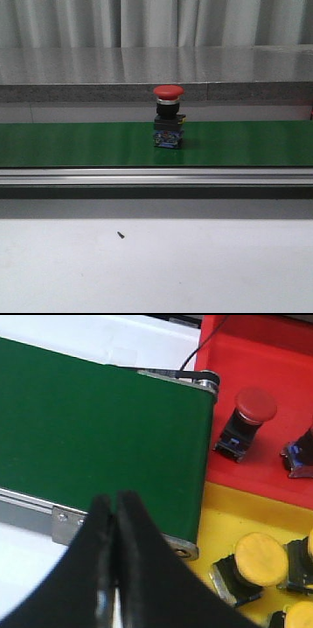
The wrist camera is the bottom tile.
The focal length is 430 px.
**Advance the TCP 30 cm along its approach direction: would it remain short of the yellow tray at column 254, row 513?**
nope

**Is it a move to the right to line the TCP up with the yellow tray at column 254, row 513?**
yep

